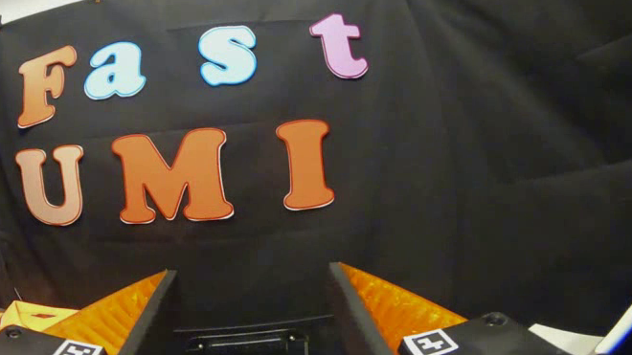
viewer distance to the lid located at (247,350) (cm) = 48
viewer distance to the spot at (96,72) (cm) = 82
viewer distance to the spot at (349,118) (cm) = 105
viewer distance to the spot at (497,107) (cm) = 94
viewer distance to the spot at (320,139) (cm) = 102
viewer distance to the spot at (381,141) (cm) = 108
